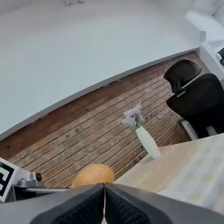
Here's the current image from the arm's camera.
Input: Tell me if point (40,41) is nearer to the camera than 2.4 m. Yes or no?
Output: yes
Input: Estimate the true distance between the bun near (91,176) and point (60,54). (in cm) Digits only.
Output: 113.4
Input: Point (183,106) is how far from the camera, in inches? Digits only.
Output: 38.2
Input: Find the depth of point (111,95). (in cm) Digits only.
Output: 113.6
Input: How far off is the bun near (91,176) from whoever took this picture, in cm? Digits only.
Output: 18.1
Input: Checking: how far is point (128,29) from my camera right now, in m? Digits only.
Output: 1.439
